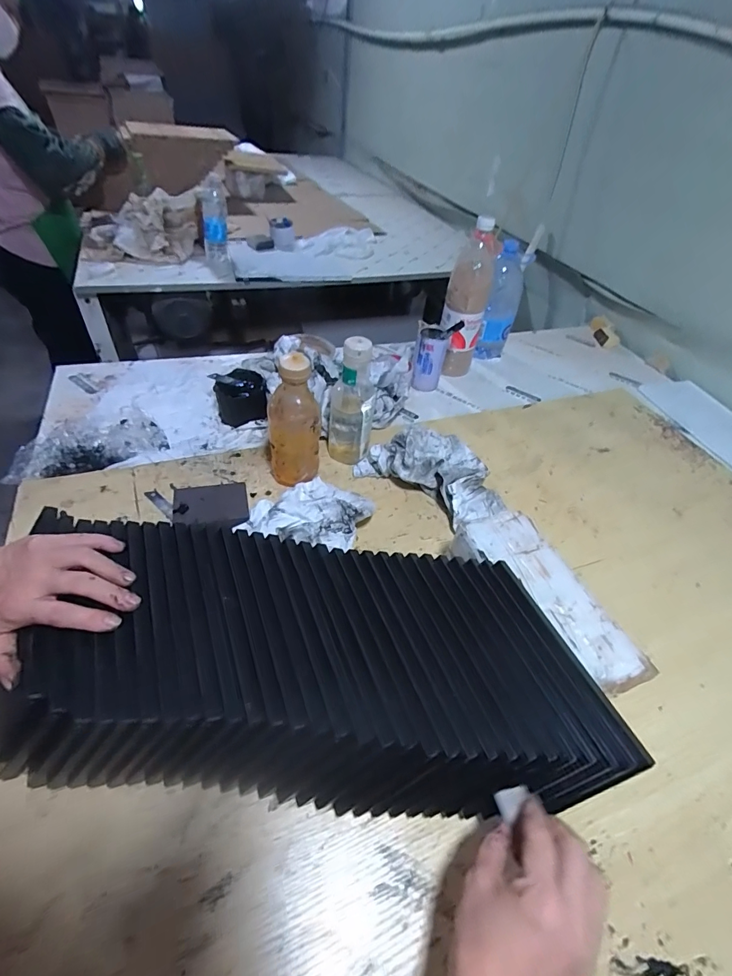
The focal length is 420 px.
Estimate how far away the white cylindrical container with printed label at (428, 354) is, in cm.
88.0
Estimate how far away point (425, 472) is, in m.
0.631
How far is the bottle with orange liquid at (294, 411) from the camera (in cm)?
58.9
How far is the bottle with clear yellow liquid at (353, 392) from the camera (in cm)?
64.9
